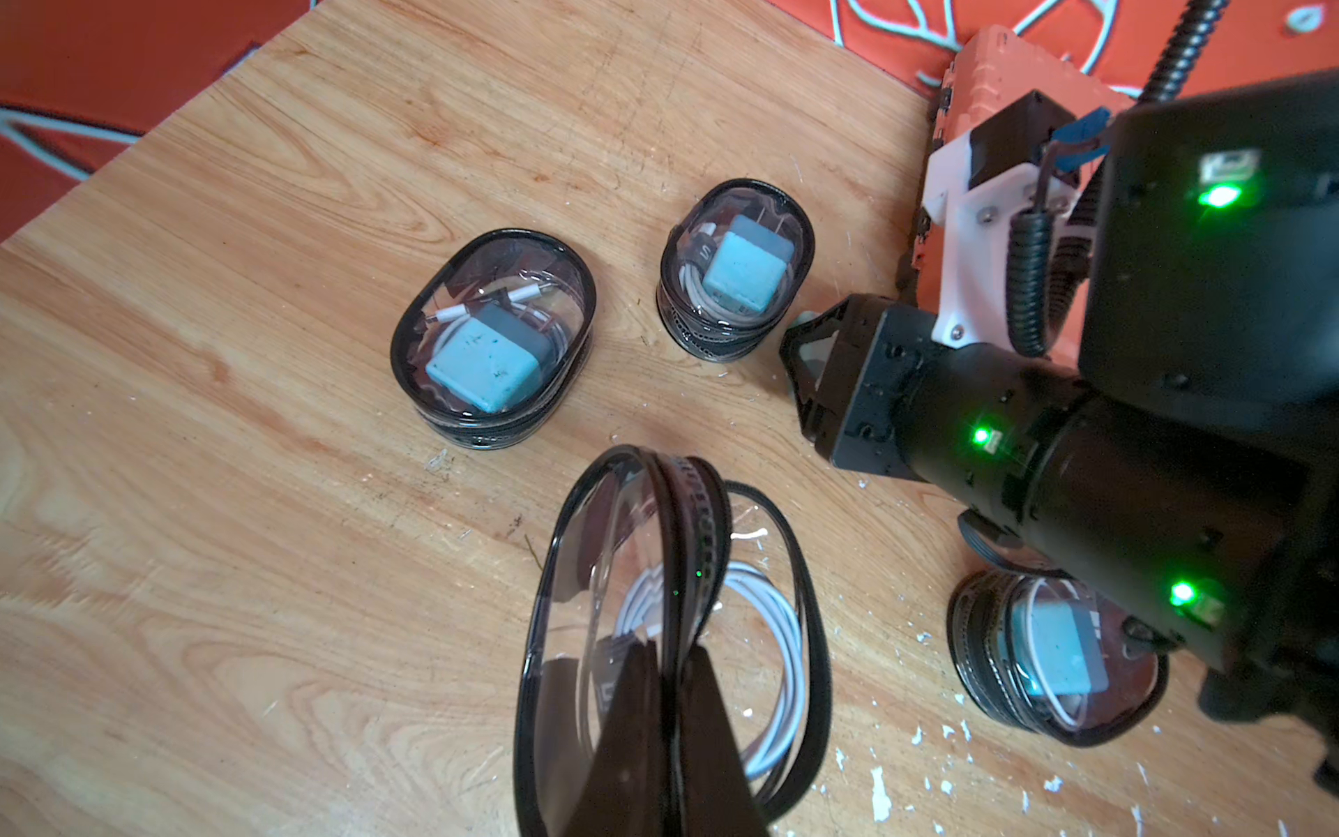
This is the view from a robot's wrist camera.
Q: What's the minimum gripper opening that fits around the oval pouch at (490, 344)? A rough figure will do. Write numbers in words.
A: eleven centimetres
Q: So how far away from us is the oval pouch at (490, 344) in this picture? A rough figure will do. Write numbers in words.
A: twenty-two centimetres
